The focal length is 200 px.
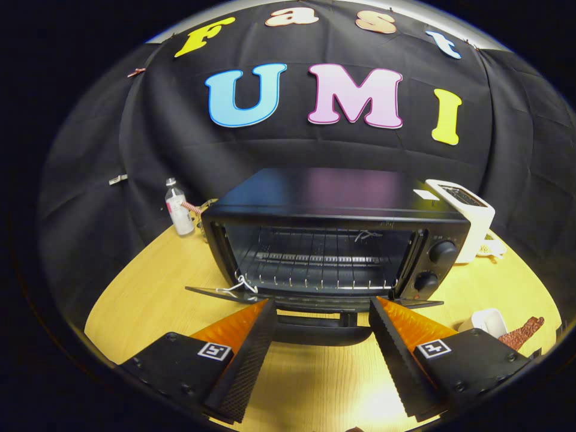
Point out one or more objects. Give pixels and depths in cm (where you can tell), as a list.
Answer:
- small bottle (178, 210): 50.3 cm
- wooden table (135, 288)
- white toaster (480, 227): 25.5 cm

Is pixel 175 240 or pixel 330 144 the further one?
pixel 330 144

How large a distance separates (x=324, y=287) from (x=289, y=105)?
0.674m

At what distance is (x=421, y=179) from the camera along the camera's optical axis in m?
0.681

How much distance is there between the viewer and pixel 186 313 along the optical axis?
0.287 metres

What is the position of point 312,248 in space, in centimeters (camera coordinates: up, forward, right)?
(-7.1, 37.0, 4.6)

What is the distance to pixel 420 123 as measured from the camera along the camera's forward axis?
572 mm

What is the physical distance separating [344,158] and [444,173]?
18.91 inches

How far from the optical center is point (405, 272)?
0.718ft

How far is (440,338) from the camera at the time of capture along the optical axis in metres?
0.056

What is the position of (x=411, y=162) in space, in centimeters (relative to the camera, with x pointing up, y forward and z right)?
(26.0, 65.4, 48.9)

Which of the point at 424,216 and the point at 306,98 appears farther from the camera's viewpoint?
the point at 306,98

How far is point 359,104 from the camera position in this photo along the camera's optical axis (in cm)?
58.0

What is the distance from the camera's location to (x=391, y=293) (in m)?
0.253

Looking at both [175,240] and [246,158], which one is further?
[246,158]

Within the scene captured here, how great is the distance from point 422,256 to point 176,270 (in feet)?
1.634

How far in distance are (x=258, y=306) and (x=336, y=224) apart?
120 millimetres

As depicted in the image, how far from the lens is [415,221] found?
179 millimetres
